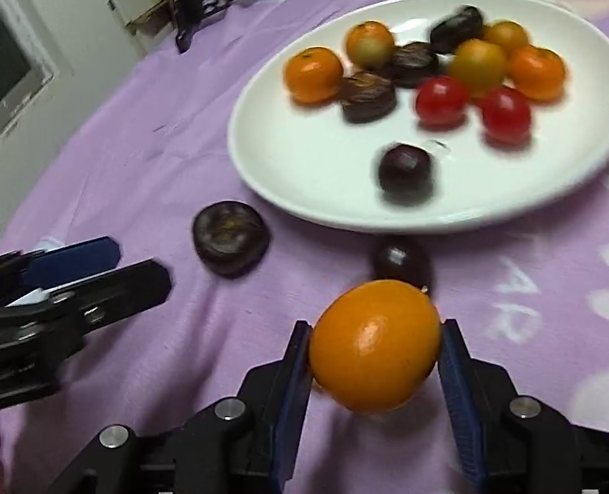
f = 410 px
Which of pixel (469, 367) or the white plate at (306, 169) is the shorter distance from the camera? Pixel (469, 367).
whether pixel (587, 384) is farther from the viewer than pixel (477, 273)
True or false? False.
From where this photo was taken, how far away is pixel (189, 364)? 197 millimeters.
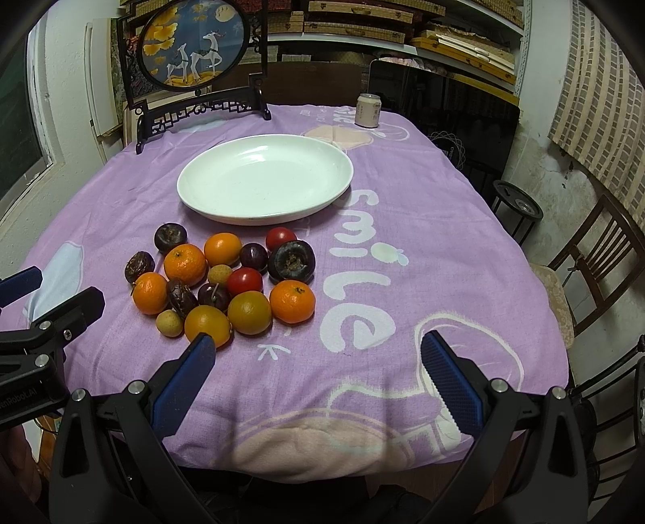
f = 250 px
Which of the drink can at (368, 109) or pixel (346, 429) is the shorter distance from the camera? Pixel (346, 429).
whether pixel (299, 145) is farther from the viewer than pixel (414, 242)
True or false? True.
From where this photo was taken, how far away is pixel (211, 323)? 173 millimeters.
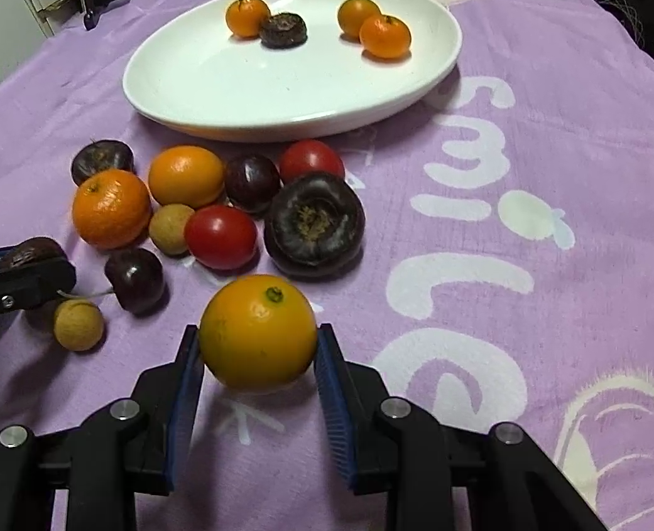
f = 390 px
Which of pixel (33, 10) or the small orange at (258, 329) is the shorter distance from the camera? The small orange at (258, 329).
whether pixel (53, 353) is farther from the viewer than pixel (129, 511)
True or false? True.
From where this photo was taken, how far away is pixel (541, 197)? 179 millimeters.
